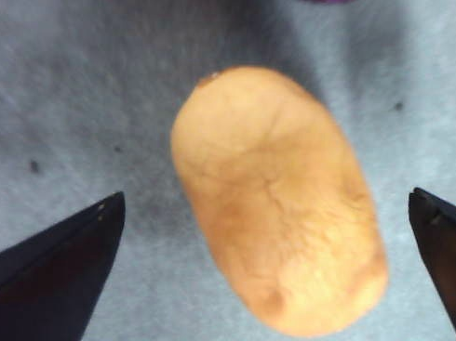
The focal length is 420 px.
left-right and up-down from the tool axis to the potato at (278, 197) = 0.003 m right, 0.009 m up.
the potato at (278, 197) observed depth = 0.120 m.
